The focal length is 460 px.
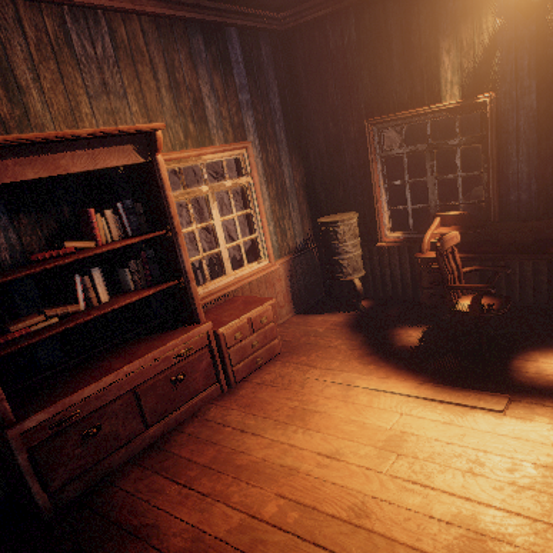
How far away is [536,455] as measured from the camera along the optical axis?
3.00 meters

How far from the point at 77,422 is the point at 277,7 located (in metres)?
5.34

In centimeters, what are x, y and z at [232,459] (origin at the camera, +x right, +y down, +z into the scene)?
(-36, 150, 366)

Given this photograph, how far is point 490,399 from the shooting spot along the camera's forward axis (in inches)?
145

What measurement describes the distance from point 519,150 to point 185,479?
4.78 metres

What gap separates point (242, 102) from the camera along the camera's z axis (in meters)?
5.89

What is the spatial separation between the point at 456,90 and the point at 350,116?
1393 millimetres

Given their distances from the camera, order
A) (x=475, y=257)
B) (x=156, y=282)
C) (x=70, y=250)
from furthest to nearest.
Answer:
(x=475, y=257) → (x=156, y=282) → (x=70, y=250)

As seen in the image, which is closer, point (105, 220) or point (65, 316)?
point (65, 316)

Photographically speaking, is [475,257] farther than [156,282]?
Yes

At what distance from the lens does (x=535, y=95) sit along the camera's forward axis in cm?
482

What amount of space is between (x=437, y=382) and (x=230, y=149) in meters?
3.55

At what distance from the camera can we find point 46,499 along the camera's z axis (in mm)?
3396

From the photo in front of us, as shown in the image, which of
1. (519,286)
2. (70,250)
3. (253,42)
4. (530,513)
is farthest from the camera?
(253,42)

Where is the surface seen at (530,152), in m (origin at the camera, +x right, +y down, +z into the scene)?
(2.79, -1.35, 4.98)

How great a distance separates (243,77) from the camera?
5.90 m

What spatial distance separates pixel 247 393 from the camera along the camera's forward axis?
4.68m

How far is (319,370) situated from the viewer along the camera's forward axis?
15.9ft

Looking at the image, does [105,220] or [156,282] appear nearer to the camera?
[105,220]

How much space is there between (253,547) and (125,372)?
1.84 meters

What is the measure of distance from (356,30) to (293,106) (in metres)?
1.29

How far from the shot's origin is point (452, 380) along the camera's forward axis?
4.14m

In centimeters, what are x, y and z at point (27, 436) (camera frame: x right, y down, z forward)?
(-180, 117, 333)
